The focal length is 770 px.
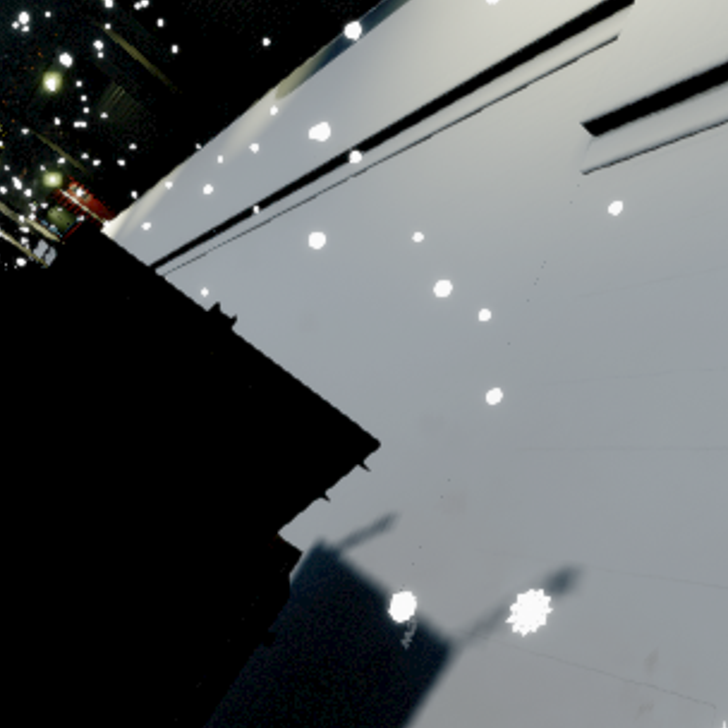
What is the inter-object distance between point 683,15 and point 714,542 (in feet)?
16.5

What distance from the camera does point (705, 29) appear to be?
693 cm

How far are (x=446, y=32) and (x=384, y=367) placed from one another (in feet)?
21.2

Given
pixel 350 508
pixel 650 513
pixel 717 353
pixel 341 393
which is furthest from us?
pixel 341 393

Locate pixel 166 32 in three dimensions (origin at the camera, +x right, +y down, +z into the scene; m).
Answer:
(-5.42, -8.85, 20.54)

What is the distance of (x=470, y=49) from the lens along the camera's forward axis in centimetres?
1084

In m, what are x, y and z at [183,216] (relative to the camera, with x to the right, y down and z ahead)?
(-4.73, -3.74, 19.40)

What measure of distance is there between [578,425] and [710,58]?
318cm

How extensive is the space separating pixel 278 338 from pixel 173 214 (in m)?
11.5

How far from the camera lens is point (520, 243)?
7.55m

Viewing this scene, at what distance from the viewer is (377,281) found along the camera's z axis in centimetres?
932

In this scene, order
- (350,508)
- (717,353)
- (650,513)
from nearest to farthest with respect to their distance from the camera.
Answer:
(650,513)
(717,353)
(350,508)

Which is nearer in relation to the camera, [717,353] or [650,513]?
[650,513]

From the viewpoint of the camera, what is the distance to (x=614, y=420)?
5350mm

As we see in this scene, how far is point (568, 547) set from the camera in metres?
4.98

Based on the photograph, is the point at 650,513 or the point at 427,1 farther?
the point at 427,1

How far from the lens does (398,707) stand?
5118 millimetres

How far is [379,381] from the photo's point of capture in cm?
786

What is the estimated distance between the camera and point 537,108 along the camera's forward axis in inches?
352

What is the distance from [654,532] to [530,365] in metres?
1.99

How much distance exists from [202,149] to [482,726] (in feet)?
69.7

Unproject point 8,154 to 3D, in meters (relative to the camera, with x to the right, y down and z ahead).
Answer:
(-14.38, -8.39, 29.51)

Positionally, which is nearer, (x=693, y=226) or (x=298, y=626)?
(x=693, y=226)
